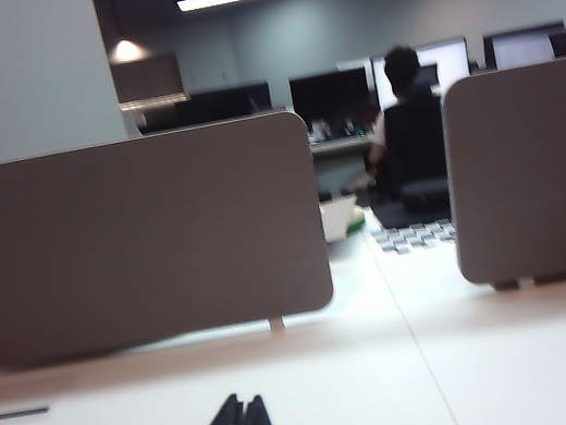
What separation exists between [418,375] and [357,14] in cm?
428.8

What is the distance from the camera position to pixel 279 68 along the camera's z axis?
4.565m

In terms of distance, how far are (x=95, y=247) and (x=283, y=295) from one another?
0.974 feet

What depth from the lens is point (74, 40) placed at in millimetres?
2259

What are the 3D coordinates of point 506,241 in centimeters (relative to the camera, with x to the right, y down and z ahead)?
(34.4, 4.4, 75.6)

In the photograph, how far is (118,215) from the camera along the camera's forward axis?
0.746 metres

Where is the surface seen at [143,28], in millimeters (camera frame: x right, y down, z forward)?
(-1285, -1686, 4647)

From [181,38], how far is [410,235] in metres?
4.044

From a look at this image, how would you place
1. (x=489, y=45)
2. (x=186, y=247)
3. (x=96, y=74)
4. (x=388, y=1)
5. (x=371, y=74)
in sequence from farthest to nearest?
(x=388, y=1), (x=371, y=74), (x=489, y=45), (x=96, y=74), (x=186, y=247)

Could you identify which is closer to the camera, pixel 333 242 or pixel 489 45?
pixel 333 242

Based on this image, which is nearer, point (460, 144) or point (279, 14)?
point (460, 144)

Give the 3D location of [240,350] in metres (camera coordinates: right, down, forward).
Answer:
(-0.066, 0.211, 0.755)

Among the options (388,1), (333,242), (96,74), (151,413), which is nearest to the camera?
(151,413)

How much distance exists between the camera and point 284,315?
0.788 m

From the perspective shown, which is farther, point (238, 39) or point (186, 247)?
point (238, 39)

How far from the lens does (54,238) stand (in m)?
0.757

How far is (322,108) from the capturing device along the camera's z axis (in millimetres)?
4042

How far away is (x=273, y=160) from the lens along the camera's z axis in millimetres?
721

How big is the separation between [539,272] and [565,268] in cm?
4.1

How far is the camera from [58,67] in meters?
2.251

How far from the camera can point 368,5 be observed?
437.2 cm

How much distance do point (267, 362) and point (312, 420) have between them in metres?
0.158

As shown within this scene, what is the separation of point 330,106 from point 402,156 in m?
1.250
